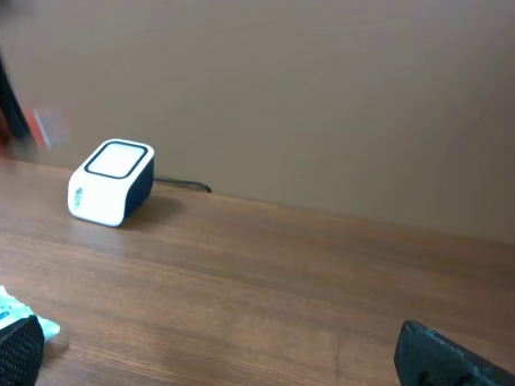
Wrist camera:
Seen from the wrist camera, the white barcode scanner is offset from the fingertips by 5.8 inches left.
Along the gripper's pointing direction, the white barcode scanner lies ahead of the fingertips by 15.3 inches.
